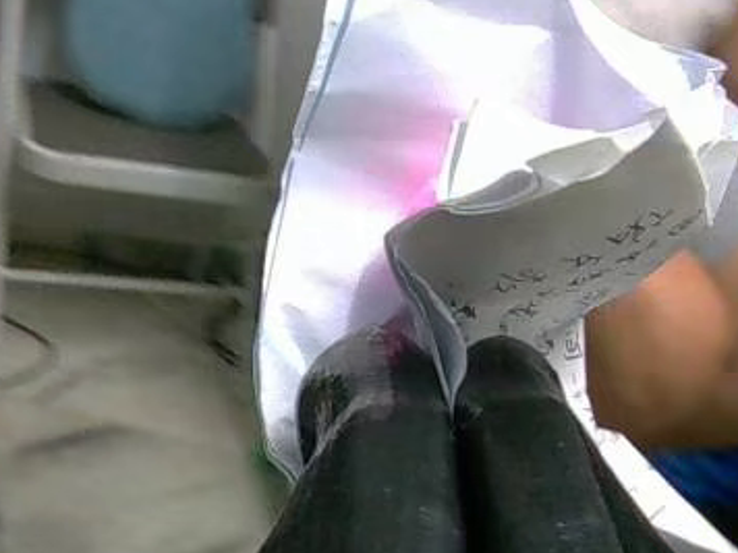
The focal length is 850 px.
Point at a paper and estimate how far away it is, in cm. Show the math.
Pixel: (502, 71)
Opposite edges: (286, 172), (630, 286)
Span in pixels = √((630 - 286)² + (286 - 172)²) = 362 px
Actual span ≈ 4.9 cm
Depth = focal length × actual span / span in pixels = 850 × 4.9 / 362 = 11.5 cm
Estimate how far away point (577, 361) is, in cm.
11.7
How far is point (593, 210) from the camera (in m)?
0.097
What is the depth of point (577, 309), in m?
0.108
